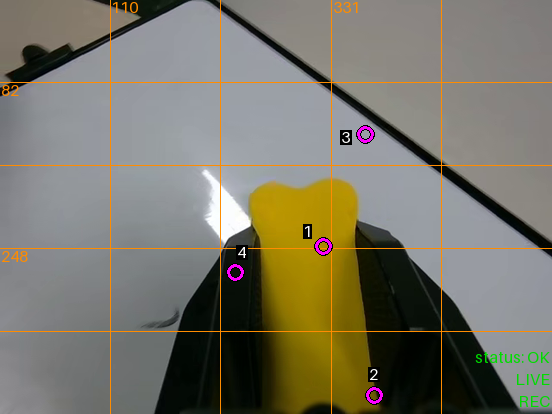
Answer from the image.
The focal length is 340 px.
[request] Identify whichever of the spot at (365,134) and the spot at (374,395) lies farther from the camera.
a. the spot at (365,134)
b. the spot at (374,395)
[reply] a
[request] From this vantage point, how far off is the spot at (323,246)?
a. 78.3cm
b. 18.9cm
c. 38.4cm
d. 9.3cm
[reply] d
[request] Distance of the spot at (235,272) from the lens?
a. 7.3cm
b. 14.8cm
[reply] a
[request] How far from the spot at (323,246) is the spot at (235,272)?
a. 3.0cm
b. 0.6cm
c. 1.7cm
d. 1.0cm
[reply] a
